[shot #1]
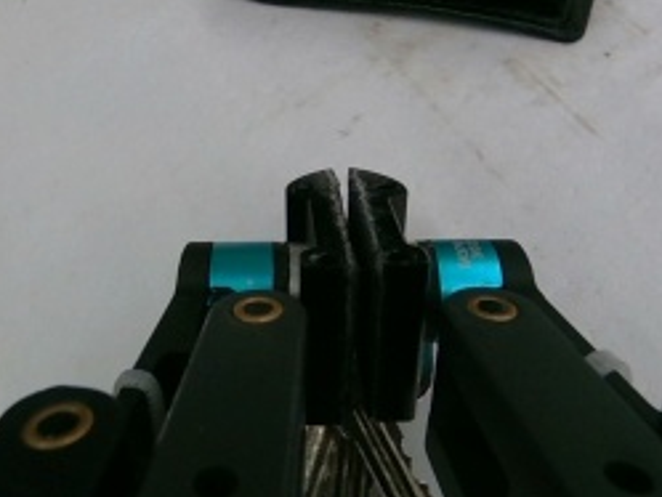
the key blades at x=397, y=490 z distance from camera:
0.089 m
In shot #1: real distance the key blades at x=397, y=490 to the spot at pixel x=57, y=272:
0.096 m
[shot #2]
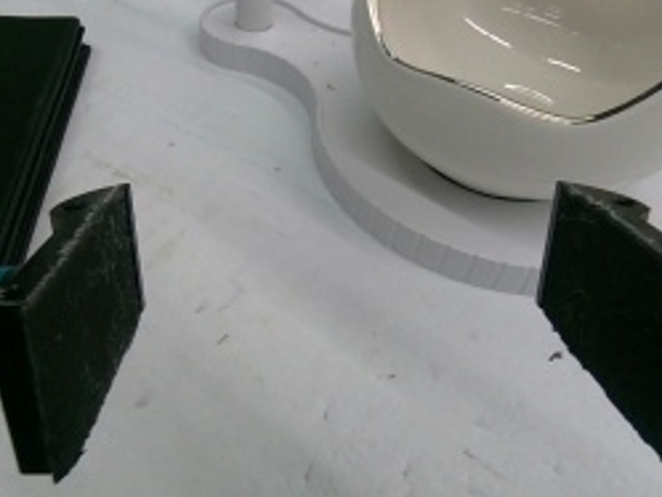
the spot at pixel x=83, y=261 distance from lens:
0.086 m
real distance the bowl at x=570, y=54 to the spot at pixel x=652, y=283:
0.188 m
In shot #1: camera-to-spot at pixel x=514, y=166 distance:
0.130 m
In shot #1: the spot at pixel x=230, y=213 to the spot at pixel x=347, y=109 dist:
0.039 m
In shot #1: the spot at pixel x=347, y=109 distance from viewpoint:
0.144 m
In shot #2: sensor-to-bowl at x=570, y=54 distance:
0.246 m
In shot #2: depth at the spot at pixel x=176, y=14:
0.334 m
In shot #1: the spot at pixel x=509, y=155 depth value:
0.131 m
